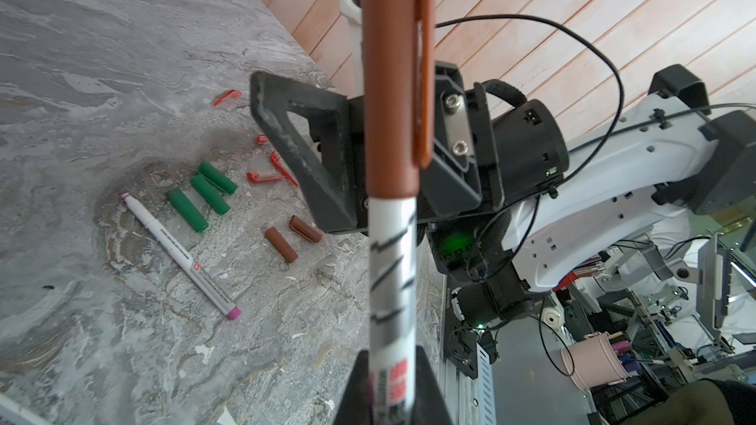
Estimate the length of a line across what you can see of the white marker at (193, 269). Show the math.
Real size ≈ 13.0 cm
Edges: (123, 192), (237, 317)
Size in pixels = √((237 - 123)² + (317 - 192)²) = 169 px
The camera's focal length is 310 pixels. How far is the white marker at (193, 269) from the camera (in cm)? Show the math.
Depth = focal length · real size / size in pixels = 310 · 13.0 / 169 = 23.8 cm
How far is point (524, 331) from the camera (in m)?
0.686
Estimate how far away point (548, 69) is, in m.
0.632
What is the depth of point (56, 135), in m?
0.239
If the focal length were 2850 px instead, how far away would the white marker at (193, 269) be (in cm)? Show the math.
Depth = focal length · real size / size in pixels = 2850 · 13.0 / 169 = 219.2 cm
